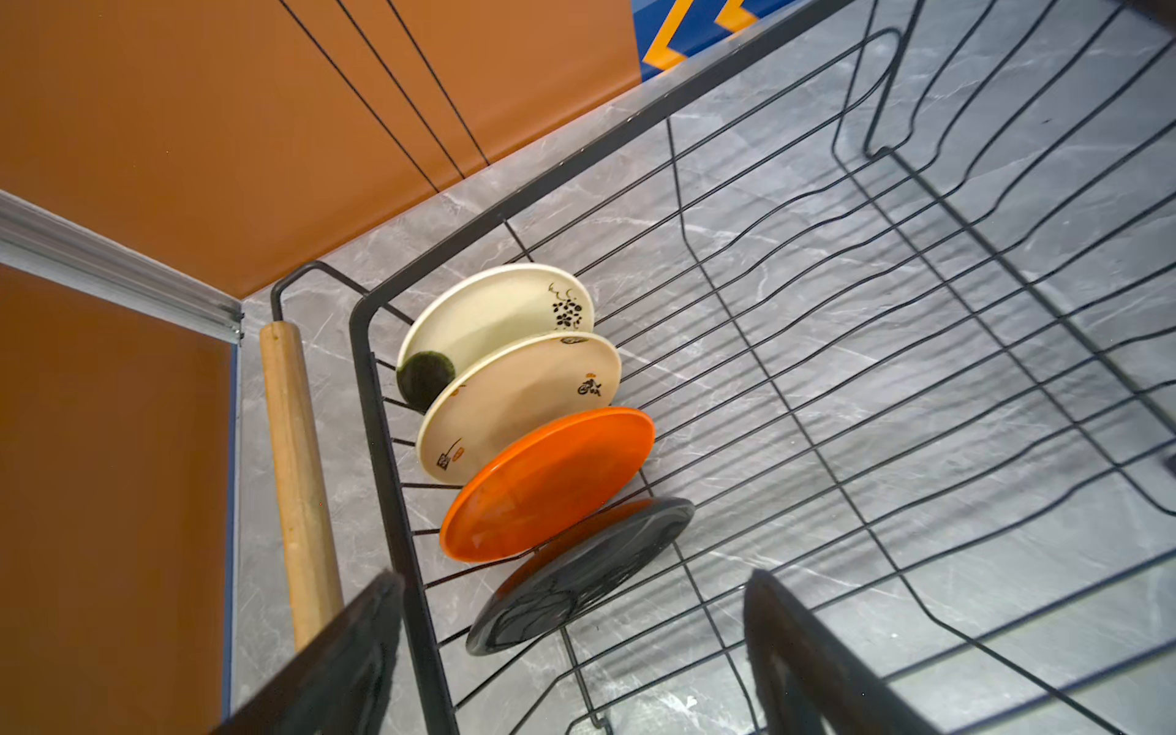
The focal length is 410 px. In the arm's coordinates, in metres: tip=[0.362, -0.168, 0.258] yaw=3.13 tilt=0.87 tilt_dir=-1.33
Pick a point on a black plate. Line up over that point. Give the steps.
Black plate: at (614, 542)
Going straight down, the gripper lands at: (649, 555)
Error right in the picture ~ -0.010 m
Error up in the picture ~ 0.009 m
Picture right, in the arm's axes = (cos(yaw), sin(yaw)) = (cos(3.13), sin(3.13)) = (-1.000, 0.012)
Picture up, in the arm's axes = (-sin(yaw), cos(yaw)) = (-0.012, -1.000)
Move = error right * picture right + error up * picture up = -0.010 * (-1.000, 0.012) + 0.009 * (-0.012, -1.000) = (0.010, -0.009) m
Target = tip + move = (0.362, -0.168) + (0.010, -0.009) = (0.372, -0.177) m
Distance to move = sqrt(0.010**2 + (-0.009)**2) = 0.013 m
Lined up before moving (within 0.02 m)? 0.013 < 0.02, so yes
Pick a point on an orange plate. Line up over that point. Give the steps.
Orange plate: at (565, 468)
Going straight down, the gripper lands at: (649, 555)
Error right in the picture ~ -0.052 m
Error up in the picture ~ 0.051 m
Picture right, in the arm's axes = (cos(yaw), sin(yaw)) = (cos(3.13), sin(3.13)) = (-1.000, 0.012)
Picture up, in the arm's axes = (-sin(yaw), cos(yaw)) = (-0.012, -1.000)
Move = error right * picture right + error up * picture up = -0.052 * (-1.000, 0.012) + 0.051 * (-0.012, -1.000) = (0.051, -0.052) m
Target = tip + move = (0.362, -0.168) + (0.051, -0.052) = (0.413, -0.220) m
Distance to move = sqrt(0.051**2 + (-0.052)**2) = 0.073 m
Lined up before moving (within 0.02 m)? 0.073 >= 0.02, so no
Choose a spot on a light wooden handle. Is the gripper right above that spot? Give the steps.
Light wooden handle: at (312, 565)
Going straight down, the gripper lands at: (649, 555)
Error right in the picture ~ -0.126 m
Error up in the picture ~ 0.003 m
Picture right, in the arm's axes = (cos(yaw), sin(yaw)) = (cos(3.13), sin(3.13)) = (-1.000, 0.012)
Picture up, in the arm's axes = (-sin(yaw), cos(yaw)) = (-0.012, -1.000)
Move = error right * picture right + error up * picture up = -0.126 * (-1.000, 0.012) + 0.003 * (-0.012, -1.000) = (0.126, -0.005) m
Target = tip + move = (0.362, -0.168) + (0.126, -0.005) = (0.488, -0.173) m
Distance to move = sqrt(0.126**2 + (-0.005)**2) = 0.126 m
Lined up (within 0.02 m)? 0.126 >= 0.02, so no
